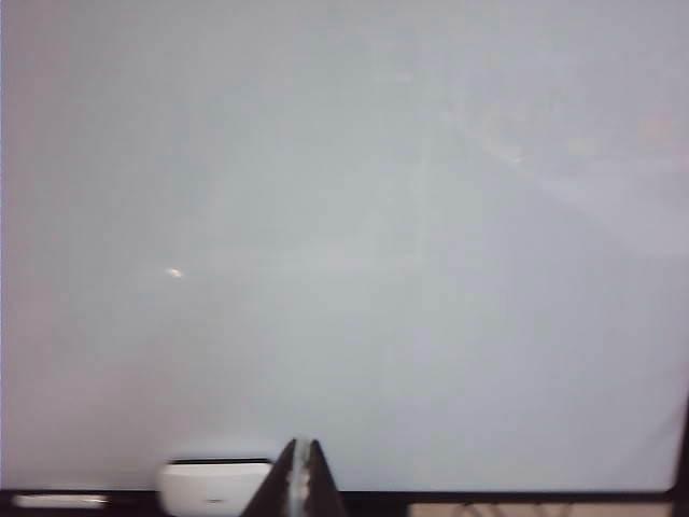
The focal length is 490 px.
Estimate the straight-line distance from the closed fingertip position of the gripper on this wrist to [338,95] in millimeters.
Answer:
367

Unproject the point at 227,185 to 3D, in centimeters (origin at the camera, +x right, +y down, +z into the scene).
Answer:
(-11.4, -6.6, 45.3)

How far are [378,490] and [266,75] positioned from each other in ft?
1.46

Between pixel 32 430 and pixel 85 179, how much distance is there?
31.3 centimetres

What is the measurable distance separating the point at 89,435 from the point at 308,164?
403 mm

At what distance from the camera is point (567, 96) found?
402 millimetres

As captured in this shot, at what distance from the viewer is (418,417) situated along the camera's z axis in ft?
1.68

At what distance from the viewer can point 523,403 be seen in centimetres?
49.3

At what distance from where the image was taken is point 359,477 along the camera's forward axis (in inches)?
21.34

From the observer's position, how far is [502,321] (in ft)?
1.54

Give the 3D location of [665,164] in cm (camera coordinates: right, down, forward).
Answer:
(26.3, -7.7, 41.1)

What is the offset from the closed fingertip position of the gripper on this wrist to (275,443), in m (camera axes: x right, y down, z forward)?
(-0.074, 0.167, 0.441)

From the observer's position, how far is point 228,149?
17.41 inches

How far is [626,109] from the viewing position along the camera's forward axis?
0.40 meters

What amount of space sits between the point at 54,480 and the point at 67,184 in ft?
1.20

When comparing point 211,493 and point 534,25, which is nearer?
point 534,25

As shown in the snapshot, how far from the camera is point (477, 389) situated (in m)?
0.49

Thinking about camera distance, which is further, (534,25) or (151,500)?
(151,500)

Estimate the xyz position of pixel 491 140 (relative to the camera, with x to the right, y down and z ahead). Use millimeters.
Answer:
(120, -99, 418)

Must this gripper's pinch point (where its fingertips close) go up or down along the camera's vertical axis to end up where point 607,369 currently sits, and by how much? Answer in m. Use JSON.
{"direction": "down", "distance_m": 0.072}

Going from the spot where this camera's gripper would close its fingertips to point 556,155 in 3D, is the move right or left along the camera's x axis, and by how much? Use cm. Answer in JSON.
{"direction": "right", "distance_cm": 18.3}

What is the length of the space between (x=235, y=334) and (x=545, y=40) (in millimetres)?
387

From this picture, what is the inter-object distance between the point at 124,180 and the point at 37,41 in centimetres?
13.7

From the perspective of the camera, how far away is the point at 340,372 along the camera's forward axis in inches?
19.79
